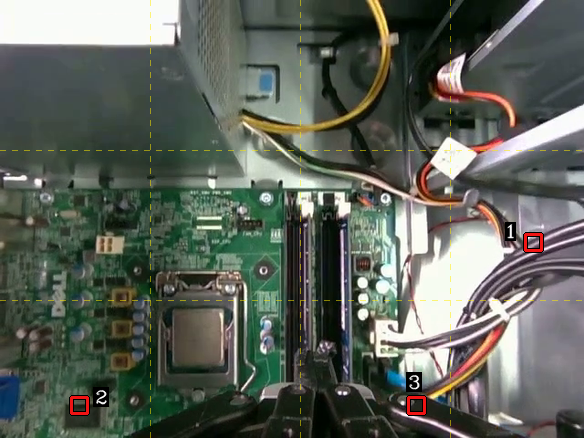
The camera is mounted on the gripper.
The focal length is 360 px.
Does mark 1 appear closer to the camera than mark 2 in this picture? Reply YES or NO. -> YES.
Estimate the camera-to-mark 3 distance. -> 3.8 inches.
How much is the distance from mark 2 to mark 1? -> 10.1 inches.
